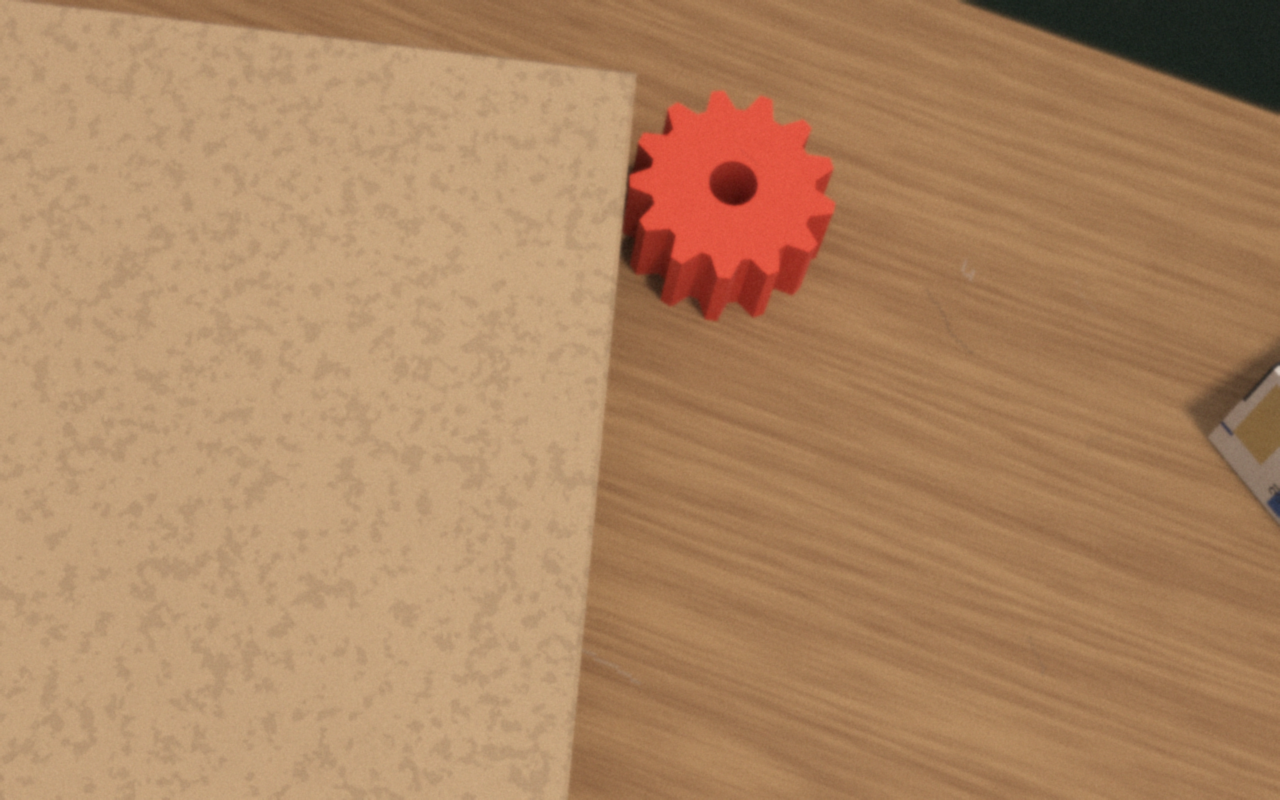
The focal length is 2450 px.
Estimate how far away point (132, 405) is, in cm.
37.9
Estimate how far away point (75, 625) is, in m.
0.366
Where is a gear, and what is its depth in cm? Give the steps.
Location: (727, 205)
Endpoints: (702, 308), (755, 101)
Apparent size = sqrt((755 - 702)^2 + (308 - 101)^2) = 214 px
True size: about 3.6 cm
Distance from the camera = focal length * true size / apparent size = 2450 * 3.6 / 214 = 41.2 cm
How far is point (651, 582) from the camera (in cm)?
40.2
